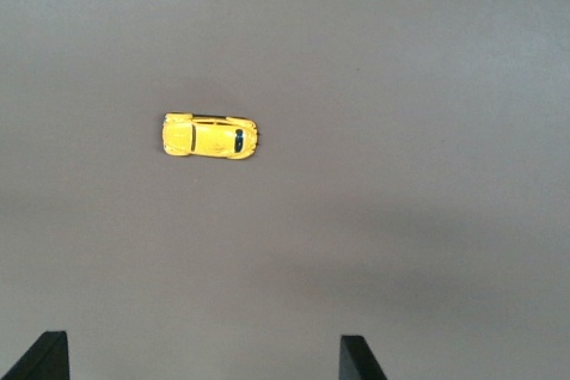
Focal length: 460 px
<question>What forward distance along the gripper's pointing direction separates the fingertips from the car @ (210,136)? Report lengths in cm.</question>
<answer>approx. 34.3 centimeters</answer>
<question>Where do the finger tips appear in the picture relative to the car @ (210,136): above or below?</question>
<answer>below</answer>
